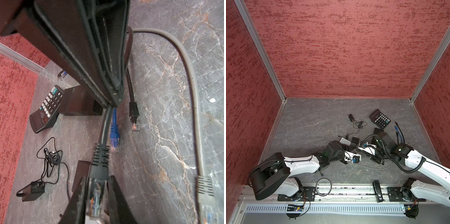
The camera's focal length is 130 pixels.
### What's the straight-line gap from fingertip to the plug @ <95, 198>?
14 mm

